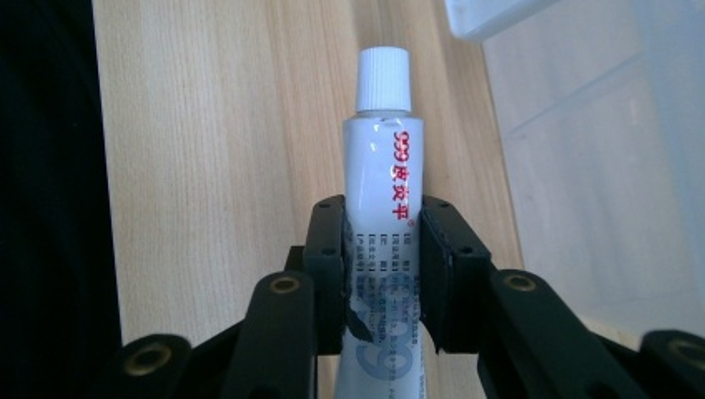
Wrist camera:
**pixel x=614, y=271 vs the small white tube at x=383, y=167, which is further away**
pixel x=614, y=271

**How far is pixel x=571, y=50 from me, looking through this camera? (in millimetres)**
193 mm

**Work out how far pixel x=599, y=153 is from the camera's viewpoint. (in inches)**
7 in

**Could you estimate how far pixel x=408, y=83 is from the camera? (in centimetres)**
10 cm

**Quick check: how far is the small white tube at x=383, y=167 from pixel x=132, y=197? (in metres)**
0.13 m

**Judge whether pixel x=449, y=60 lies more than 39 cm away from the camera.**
no

